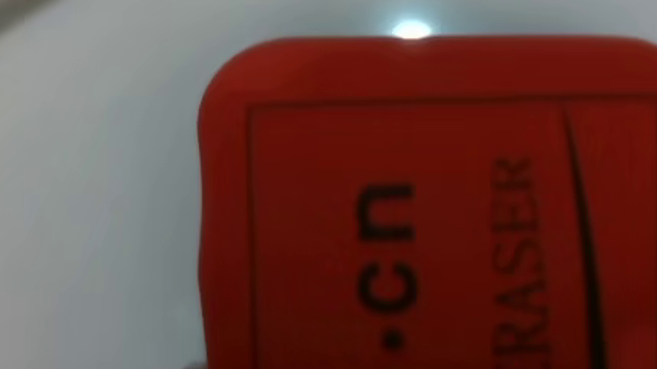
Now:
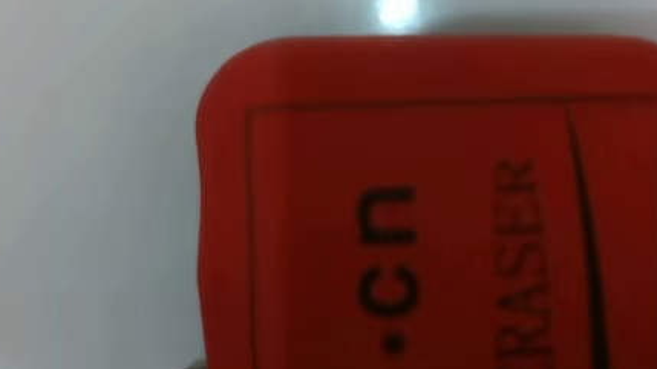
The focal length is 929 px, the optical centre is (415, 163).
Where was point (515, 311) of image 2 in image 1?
moved
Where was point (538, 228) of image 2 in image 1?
moved
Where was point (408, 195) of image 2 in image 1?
moved
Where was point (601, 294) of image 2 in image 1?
moved
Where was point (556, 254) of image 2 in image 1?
moved
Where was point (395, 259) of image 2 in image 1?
moved
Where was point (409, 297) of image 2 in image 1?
moved
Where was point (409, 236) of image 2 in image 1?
moved
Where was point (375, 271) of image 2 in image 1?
moved
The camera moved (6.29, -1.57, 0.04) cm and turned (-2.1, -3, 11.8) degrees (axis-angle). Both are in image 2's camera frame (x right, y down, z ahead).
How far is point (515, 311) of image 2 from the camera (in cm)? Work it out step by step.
Same point in image 1: it moved, so can't triangulate
Estimated depth ≈ 9.2 cm
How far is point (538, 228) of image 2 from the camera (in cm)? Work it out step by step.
Same point in image 1: it moved, so can't triangulate
Estimated depth ≈ 9.1 cm
